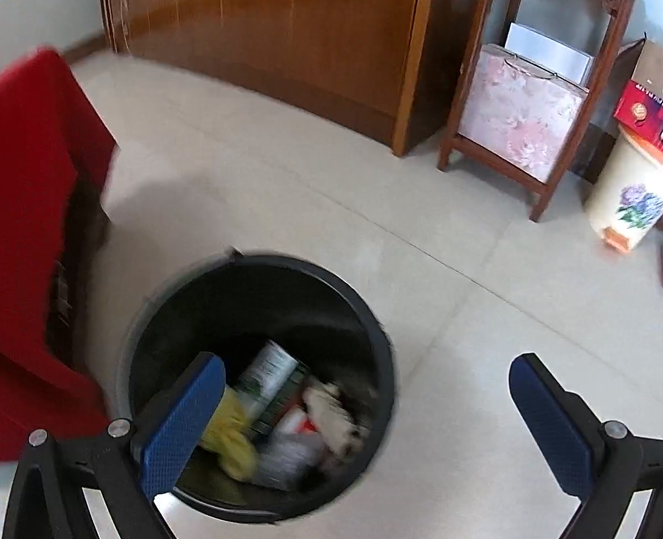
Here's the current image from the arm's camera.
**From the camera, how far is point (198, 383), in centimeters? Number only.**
9.3

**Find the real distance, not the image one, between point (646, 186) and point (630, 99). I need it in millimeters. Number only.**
217

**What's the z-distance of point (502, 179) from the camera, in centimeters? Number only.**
82.1

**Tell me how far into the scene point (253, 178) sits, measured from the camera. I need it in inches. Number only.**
30.9

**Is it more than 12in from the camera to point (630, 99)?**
Yes.

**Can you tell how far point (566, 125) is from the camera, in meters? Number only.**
0.540

